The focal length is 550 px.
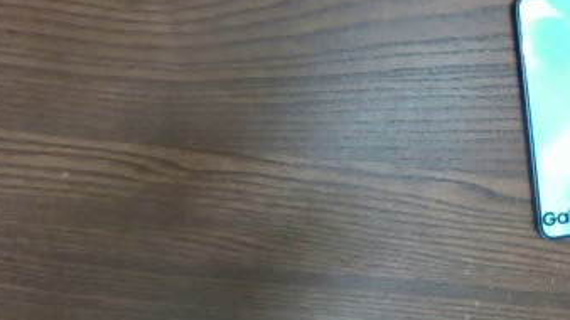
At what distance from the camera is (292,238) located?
34.9 centimetres

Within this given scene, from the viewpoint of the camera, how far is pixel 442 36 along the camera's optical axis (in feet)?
1.12

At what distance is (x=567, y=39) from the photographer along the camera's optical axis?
0.33 metres

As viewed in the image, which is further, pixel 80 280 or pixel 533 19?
pixel 80 280

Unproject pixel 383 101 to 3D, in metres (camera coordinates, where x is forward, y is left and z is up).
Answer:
(0.344, -0.063, 0.037)

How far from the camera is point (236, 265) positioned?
0.35 meters

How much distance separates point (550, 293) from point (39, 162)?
1.106 ft

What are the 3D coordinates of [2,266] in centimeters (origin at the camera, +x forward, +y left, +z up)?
(35.5, 17.4, -6.7)

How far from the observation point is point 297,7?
34.4cm

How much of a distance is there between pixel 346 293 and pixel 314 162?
0.09 m

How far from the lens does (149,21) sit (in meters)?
0.35

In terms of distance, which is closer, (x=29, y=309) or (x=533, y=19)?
(x=533, y=19)

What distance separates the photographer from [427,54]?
1.122ft

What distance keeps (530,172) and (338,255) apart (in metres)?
0.14

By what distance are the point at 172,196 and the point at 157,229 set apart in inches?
0.92

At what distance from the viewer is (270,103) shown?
0.35 metres

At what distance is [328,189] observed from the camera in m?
0.35

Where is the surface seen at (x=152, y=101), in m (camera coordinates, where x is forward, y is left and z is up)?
(0.348, 0.080, 0.035)

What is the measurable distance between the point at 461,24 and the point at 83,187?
0.26 m

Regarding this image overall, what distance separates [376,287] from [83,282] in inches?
7.27
